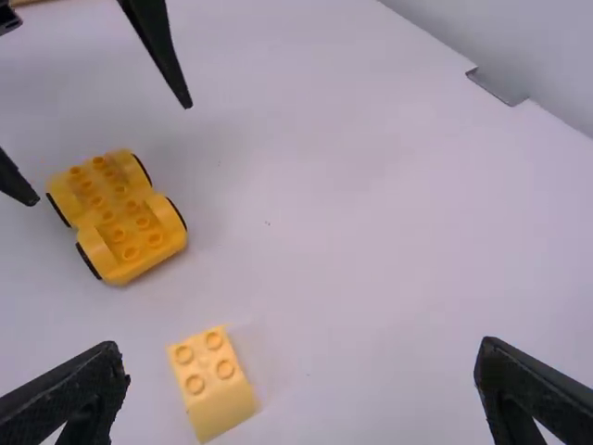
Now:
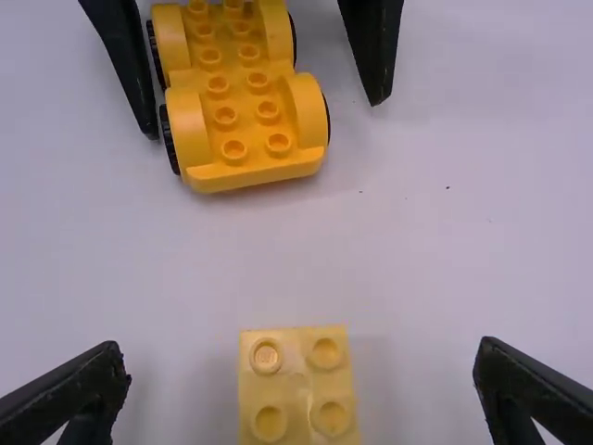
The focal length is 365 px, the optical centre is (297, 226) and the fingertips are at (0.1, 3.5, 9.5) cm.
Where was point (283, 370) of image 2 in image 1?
[194, 357]
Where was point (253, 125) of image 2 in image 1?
[136, 234]
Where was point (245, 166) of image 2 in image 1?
[140, 259]
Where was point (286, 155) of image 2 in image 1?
[162, 244]
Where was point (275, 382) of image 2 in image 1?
[191, 363]
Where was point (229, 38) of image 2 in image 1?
[104, 185]
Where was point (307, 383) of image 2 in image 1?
[208, 357]
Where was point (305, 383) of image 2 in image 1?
[207, 357]
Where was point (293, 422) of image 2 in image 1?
[205, 378]
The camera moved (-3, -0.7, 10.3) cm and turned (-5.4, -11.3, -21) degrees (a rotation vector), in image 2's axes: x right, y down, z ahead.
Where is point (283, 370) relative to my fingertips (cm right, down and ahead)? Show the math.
Match in image 1: (194, 357)
Lens distortion: small
Without the rotation = (194, 357) rotated by (5.4, 11.3, 21) degrees = (238, 286)
Shift in y = 286 - 370 = -84 px
Pixels from centre = 286 - 226 = 60 px
Depth = (focal length · move down - pixels from centre · move ahead) / shift = (365 · (-0.7) - 60 · 10.3) / (-84) = (-255.5 - 618) / (-84) = -873.5 / (-84) = 10.4 cm
Right of the camera = (x - centre x) · depth / focal length = (283 - 297) · 10.4 / 365 = -0.4 cm
Down from the camera = (y - centre y) · depth / focal length = (370 - 226) · 10.4 / 365 = 4.1 cm
Offset = (right, down, depth) - fingertips = (-0.4, 4.1, 10.4) - (0.1, 3.5, 9.5) = (-0.5, 0.6, 0.9) cm
Between the fingers? maybe
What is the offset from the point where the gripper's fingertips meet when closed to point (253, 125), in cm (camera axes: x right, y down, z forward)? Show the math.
Match in image 1: (136, 234)
Lens distortion: small
Without the rotation = (136, 234) rotated by (5.4, 11.3, 21) degrees = (227, 158)
Shift in y = 158 - 125 = 33 px
Pixels from centre = 158 - 226 = -68 px
Depth = (focal length · move down - pixels from centre · move ahead) / shift = (365 · (-0.7) - (-68) · 10.3) / 33 = (-255.5 - (-700.4)) / 33 = 444.9 / 33 = 13.5 cm
Right of the camera = (x - centre x) · depth / focal length = (253 - 297) · 13.5 / 365 = -1.6 cm
Down from the camera = (y - centre y) · depth / focal length = (125 - 226) · 13.5 / 365 = -3.7 cm
Offset = (right, down, depth) - fingertips = (-1.6, -3.7, 13.5) - (0.1, 3.5, 9.5) = (-1.7, -7.2, 4.0) cm
Between the fingers? no
